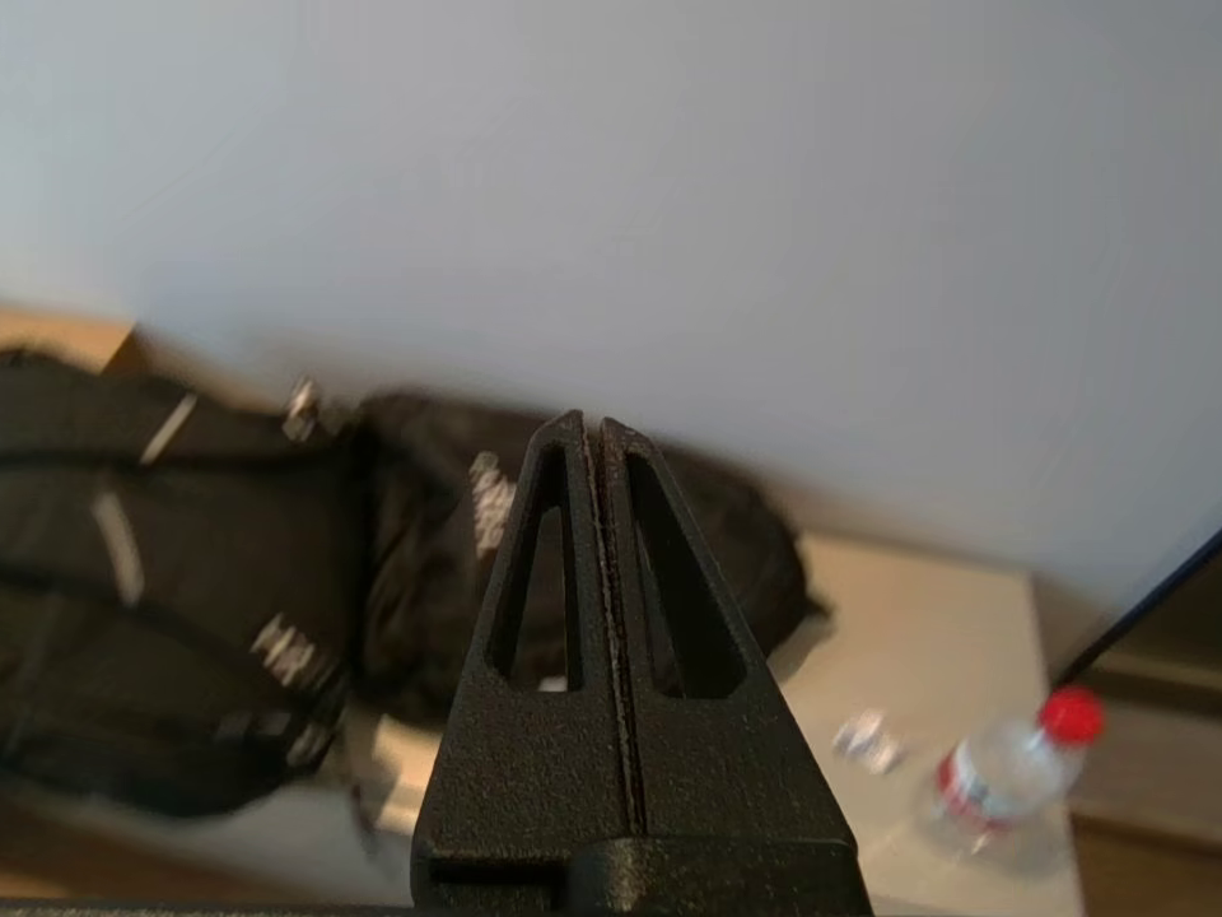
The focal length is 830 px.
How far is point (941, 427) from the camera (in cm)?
68.1
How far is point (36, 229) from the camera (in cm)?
73.5
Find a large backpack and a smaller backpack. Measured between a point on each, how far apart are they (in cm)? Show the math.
Large backpack: pixel (40, 577), depth: about 52.9 cm
Smaller backpack: pixel (441, 443), depth: about 72.2 cm
Gap in the image plane: about 25.7 cm
Depth gap = 72.2 - 52.9 = 19.3 cm
Total distance = sqrt(gap in the image plane^2 + depth gap^2) = sqrt(25.7^2 + 19.3^2) = 32.1 cm
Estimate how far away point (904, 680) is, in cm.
72.3
